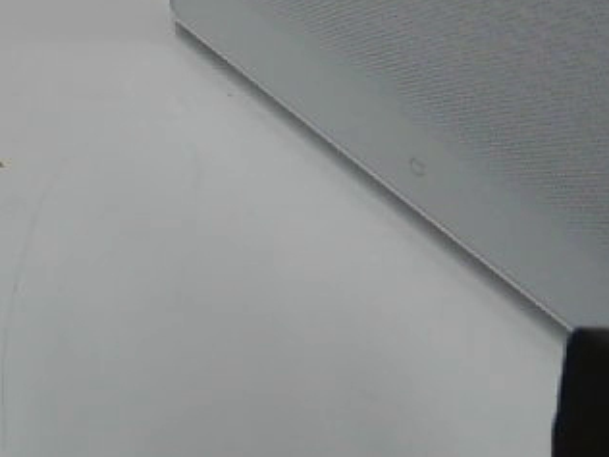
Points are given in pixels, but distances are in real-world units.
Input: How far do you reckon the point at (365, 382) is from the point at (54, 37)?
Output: 10.5 inches
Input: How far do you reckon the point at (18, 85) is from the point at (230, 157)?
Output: 5.0 inches
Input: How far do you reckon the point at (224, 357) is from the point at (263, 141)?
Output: 5.1 inches
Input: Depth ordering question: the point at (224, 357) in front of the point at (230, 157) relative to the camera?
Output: Yes
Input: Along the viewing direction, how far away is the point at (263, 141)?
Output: 19.2 inches
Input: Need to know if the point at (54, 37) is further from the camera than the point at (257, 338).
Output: Yes
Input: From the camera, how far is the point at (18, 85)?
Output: 19.6 inches
